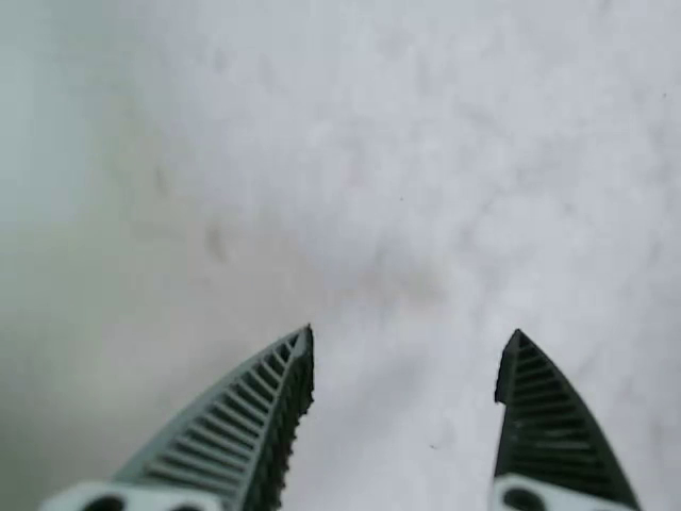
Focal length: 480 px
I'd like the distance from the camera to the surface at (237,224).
0.151 m
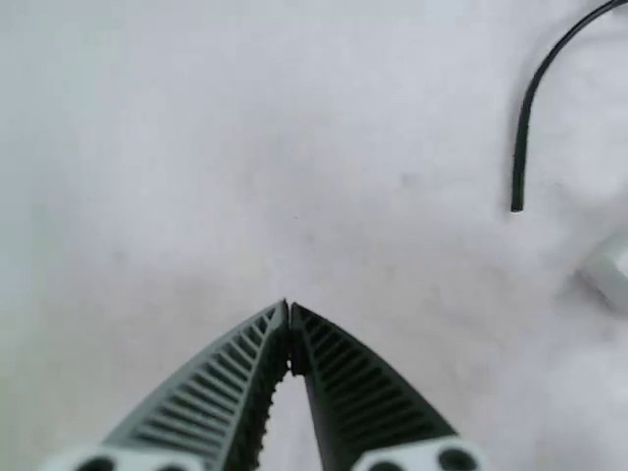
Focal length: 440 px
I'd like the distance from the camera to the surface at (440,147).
0.185 m
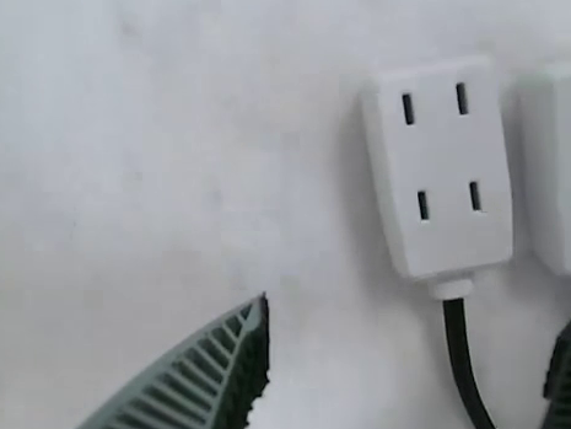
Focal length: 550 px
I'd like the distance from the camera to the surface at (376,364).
0.153 m
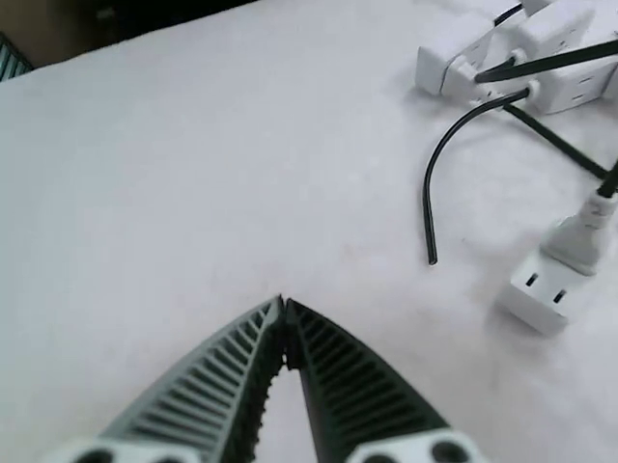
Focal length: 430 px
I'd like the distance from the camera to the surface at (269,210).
0.251 m
